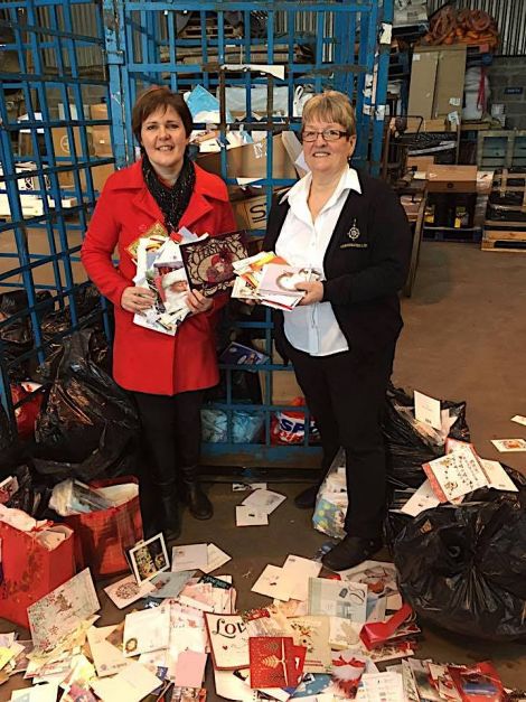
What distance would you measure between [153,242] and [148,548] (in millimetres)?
1001

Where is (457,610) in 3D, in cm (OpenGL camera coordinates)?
(52, -70, -164)

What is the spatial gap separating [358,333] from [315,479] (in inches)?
38.2

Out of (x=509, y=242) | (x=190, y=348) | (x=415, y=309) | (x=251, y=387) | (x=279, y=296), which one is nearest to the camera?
(x=279, y=296)

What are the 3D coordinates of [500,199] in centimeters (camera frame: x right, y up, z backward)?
(242, 154, -623)

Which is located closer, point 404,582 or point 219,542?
point 404,582

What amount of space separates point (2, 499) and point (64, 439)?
0.26m

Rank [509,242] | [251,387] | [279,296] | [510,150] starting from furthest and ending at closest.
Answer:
[510,150] > [509,242] > [251,387] > [279,296]

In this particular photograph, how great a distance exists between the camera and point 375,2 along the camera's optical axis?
1978mm

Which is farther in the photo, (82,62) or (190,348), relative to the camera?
(82,62)

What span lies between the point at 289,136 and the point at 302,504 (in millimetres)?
1372

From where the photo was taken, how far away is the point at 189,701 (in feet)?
5.22

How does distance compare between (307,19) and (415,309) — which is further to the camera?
(307,19)

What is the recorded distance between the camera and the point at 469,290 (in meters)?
5.13

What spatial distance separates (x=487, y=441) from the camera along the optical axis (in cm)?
288

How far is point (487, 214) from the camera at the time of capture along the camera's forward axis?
632cm

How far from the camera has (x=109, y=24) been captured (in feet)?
6.62

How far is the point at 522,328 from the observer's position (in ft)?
14.1

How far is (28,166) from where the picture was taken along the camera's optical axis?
18.9 feet

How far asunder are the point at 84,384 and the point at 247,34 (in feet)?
5.92

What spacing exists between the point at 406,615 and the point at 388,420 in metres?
0.66

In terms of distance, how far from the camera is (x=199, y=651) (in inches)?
68.4

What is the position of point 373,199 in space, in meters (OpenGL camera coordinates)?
(0.30, 0.42, -1.69)
